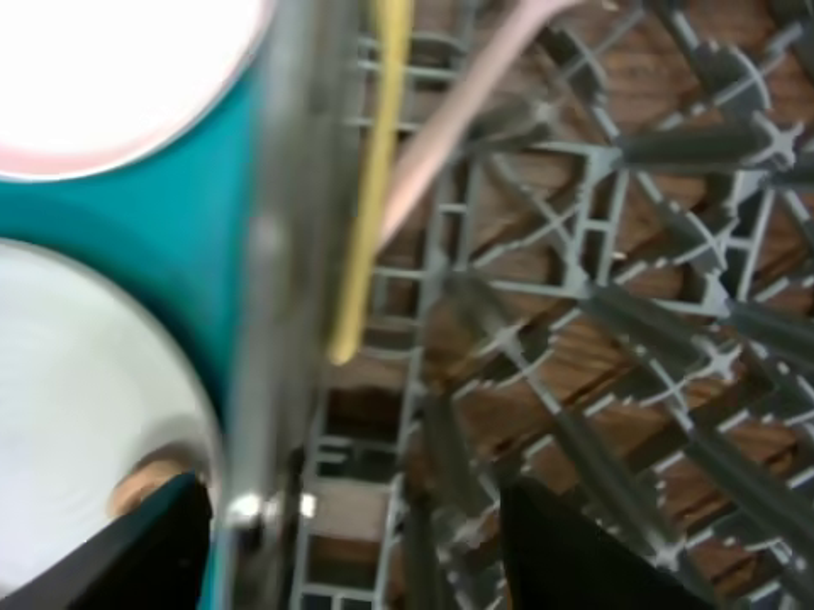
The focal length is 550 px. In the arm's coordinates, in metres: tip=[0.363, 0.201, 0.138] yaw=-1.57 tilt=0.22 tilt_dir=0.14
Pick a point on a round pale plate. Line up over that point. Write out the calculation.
Round pale plate: pixel (9, 383)
Going straight down, the gripper lands at: (363, 343)
Gap right in the picture ≈ -0.152 m
Gap up in the picture ≈ -0.029 m
Picture right, in the arm's axes = (cos(yaw), sin(yaw)) = (cos(-1.57), sin(-1.57)) = (0.001, -1.000)
Picture up, in the arm's axes = (-sin(yaw), cos(yaw)) = (1.000, 0.001)
Move = gap right × picture right + gap up × picture up = -0.152 × (0.001, -1.000) + (-0.029) × (1.000, 0.001) = (-0.029, 0.152) m
Target = tip + move = (0.363, 0.201) + (-0.029, 0.152) = (0.334, 0.353) m
Distance to move = √((-0.029)² + 0.152²) = 0.155 m
Lined up before the move (within 0.02 m)? 0.155 ≥ 0.02, so no
